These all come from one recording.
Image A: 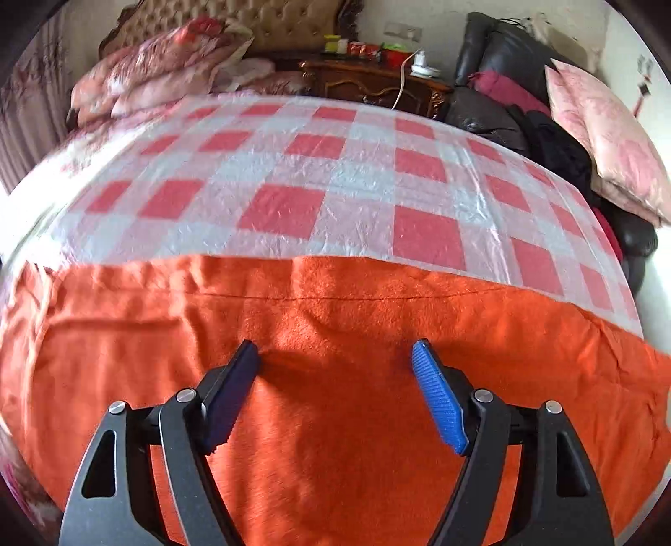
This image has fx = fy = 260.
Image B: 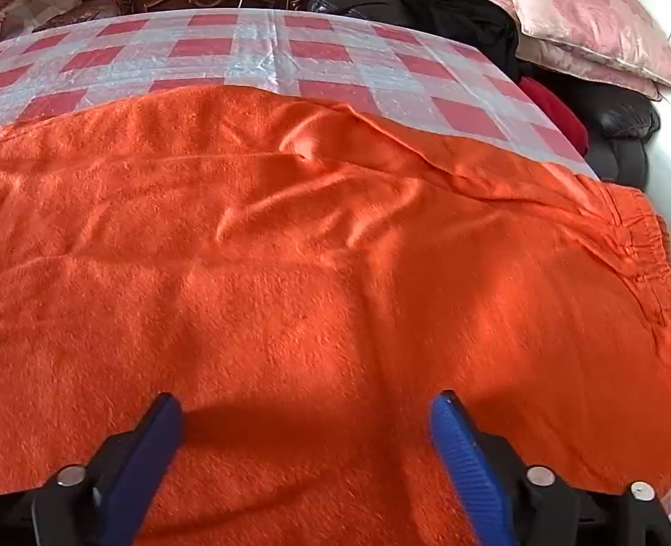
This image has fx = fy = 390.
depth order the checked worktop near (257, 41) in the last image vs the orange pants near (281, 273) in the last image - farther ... The checked worktop.
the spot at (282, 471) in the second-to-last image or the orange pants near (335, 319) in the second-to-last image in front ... The spot at (282, 471) in the second-to-last image.
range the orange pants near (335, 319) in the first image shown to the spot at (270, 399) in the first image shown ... 4.8 cm.
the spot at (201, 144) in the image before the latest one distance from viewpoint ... 25.4 cm.
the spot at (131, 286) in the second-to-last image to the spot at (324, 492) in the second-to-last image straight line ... 16.1 cm.
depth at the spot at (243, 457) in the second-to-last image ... 8.9 cm.
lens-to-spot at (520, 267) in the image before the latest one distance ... 17.8 cm.
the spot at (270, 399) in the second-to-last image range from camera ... 10.4 cm.
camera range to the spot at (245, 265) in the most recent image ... 13.9 cm.
